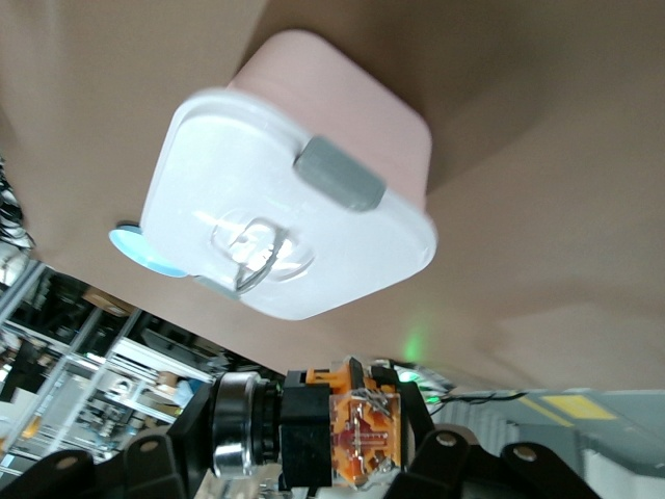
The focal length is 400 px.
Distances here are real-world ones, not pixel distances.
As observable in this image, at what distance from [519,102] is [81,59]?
0.496m

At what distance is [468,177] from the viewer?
17.86 inches

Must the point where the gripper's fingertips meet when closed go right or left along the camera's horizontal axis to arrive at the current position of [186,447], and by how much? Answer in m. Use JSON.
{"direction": "left", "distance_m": 0.033}

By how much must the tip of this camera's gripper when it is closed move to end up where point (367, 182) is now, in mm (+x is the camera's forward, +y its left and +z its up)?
(123, -34, 109)

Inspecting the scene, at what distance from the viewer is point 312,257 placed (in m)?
0.392

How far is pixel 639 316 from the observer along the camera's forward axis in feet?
1.851

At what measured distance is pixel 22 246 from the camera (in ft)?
3.854

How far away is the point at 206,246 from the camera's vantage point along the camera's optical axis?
444mm

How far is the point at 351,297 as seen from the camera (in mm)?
441

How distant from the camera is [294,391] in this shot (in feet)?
0.456

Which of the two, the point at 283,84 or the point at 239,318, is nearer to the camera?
the point at 283,84

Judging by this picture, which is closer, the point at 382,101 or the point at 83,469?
the point at 83,469

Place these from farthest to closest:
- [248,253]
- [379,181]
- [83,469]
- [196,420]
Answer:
[248,253] → [379,181] → [196,420] → [83,469]

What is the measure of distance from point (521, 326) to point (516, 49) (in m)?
0.503

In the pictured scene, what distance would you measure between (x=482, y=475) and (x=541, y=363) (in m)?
0.792

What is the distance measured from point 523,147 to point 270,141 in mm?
266

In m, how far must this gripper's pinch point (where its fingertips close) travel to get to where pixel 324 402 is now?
0.031

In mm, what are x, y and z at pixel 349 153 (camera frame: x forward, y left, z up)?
(282, -10, 68)

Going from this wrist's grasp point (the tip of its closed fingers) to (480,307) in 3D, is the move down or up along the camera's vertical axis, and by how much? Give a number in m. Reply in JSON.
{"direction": "down", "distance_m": 0.035}

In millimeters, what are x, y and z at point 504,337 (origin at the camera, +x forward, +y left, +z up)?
(740, -313, -159)

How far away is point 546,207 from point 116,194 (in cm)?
70.7

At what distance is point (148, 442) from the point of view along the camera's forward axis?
0.364 ft

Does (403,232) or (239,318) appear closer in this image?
(403,232)

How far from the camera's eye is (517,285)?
591 mm

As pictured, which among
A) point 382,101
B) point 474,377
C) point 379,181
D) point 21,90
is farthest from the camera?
point 474,377

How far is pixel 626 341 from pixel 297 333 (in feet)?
2.365

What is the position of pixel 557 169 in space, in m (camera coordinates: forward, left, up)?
(0.409, -0.228, 0.083)
